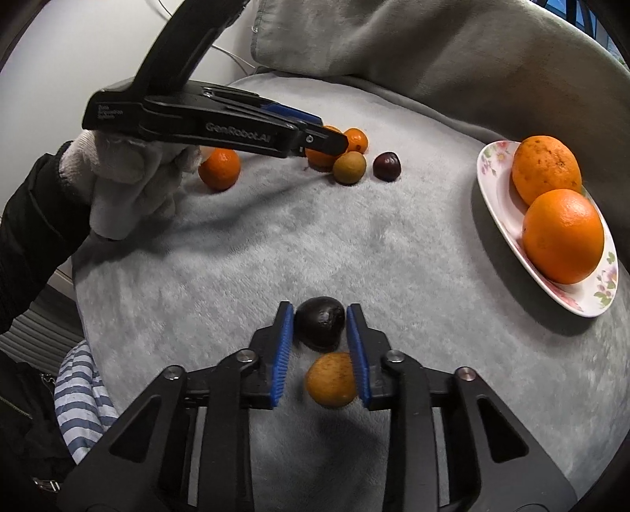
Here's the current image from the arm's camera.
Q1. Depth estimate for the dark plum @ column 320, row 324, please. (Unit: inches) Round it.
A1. 4 inches.

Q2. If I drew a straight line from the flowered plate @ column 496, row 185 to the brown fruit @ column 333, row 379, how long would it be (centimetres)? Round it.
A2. 19 centimetres.

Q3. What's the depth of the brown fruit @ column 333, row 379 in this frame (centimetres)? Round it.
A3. 9 centimetres.

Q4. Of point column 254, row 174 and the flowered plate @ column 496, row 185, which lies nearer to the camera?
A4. The flowered plate @ column 496, row 185.

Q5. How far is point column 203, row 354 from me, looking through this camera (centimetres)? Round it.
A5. 12 centimetres.

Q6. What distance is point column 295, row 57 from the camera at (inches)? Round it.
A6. 12 inches.

